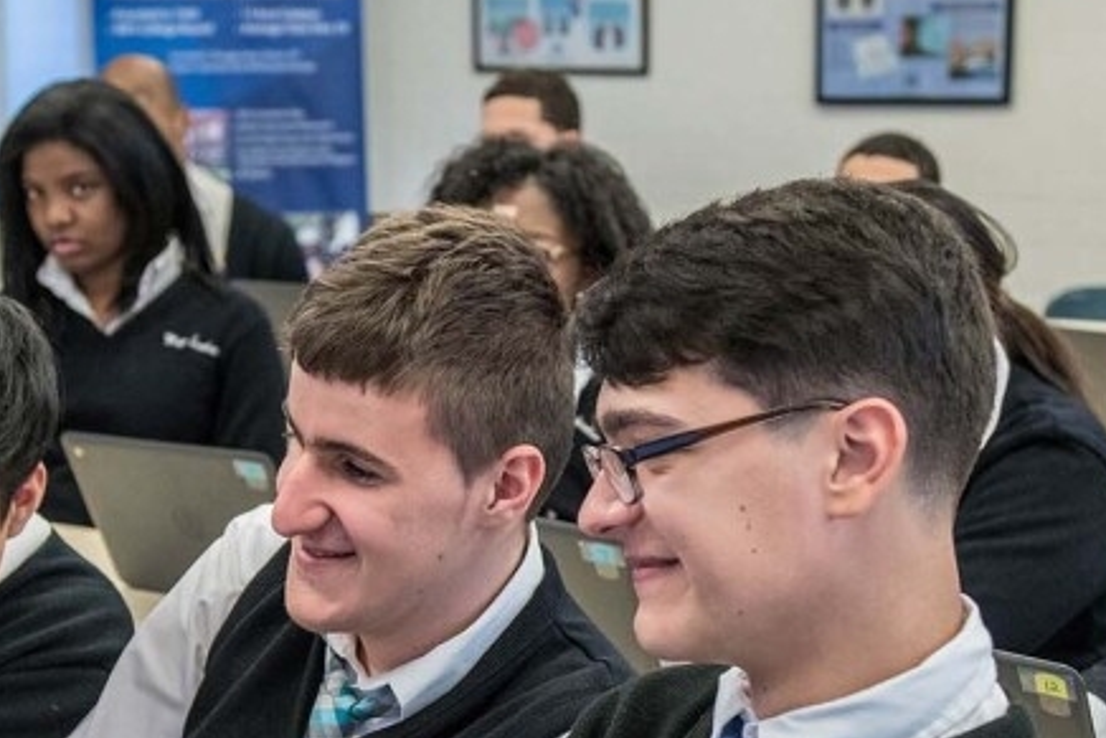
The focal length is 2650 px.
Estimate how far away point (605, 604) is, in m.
2.830
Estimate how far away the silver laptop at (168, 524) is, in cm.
337.1
